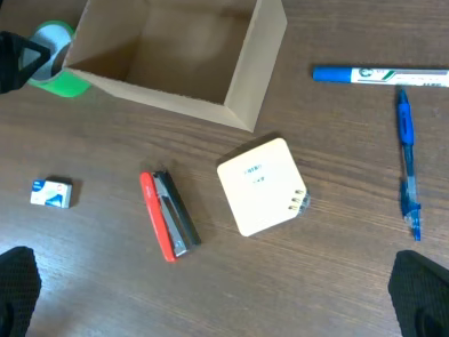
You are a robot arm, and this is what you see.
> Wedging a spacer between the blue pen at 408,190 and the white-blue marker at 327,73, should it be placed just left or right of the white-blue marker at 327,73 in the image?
Right.
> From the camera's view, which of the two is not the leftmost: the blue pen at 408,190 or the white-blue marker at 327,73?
The blue pen.
